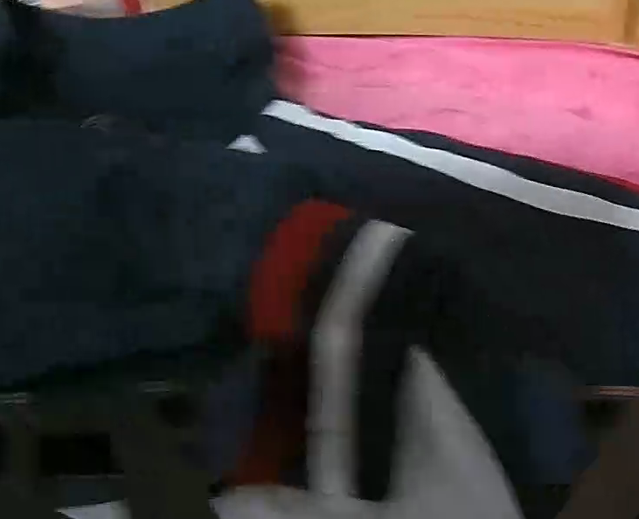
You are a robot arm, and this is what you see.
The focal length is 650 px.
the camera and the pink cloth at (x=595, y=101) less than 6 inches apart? No.
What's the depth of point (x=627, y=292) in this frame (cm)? 16.8 centimeters.
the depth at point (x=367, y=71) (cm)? The camera is 29.5 centimeters from point (x=367, y=71).
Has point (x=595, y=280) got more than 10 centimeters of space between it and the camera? Yes.
